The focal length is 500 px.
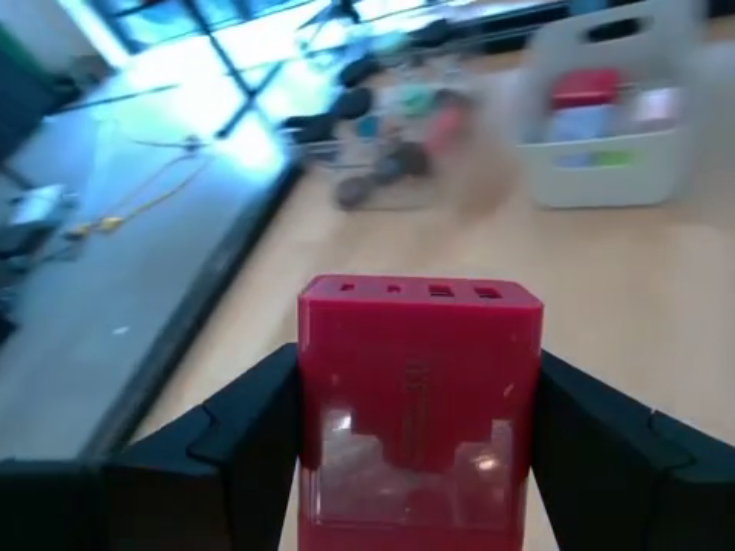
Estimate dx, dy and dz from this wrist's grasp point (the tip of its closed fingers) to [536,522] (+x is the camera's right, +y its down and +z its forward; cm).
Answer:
(9.7, 13.4, 19.7)

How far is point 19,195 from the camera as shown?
131.75 inches

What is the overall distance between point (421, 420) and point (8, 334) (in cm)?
299.3

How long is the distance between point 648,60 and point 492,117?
166mm

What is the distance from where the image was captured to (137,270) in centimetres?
236.8

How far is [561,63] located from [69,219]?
10.731 feet

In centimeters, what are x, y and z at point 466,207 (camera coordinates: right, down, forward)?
(10.1, -7.0, 51.3)

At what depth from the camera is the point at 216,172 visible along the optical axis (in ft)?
8.851

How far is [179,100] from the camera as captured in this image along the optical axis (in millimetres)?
3594

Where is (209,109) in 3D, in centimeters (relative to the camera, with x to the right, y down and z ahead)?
(-105.6, -110.6, 328.3)

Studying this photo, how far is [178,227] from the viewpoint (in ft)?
8.116

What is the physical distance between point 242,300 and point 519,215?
1.017 feet

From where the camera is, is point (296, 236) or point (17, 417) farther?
point (17, 417)

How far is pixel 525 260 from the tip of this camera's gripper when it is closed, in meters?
0.357

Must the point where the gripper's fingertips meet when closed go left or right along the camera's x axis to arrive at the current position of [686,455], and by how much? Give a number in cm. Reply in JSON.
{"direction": "right", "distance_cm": 3.1}

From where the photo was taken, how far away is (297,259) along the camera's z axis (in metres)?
0.565

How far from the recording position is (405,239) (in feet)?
1.696

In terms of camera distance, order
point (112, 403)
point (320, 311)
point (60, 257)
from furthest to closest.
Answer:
point (60, 257), point (112, 403), point (320, 311)

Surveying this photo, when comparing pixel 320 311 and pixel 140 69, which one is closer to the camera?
pixel 320 311

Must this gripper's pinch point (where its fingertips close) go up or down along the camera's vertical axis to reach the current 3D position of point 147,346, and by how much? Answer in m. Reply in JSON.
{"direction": "down", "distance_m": 0.265}

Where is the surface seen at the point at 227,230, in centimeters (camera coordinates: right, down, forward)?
(-64.9, -20.9, 228.7)

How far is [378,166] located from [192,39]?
4.497 meters

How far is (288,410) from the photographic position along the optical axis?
0.286 ft

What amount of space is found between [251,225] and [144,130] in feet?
11.023

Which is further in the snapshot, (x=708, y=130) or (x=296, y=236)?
(x=296, y=236)

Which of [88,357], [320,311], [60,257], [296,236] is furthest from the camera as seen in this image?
[60,257]

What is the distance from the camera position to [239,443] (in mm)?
64
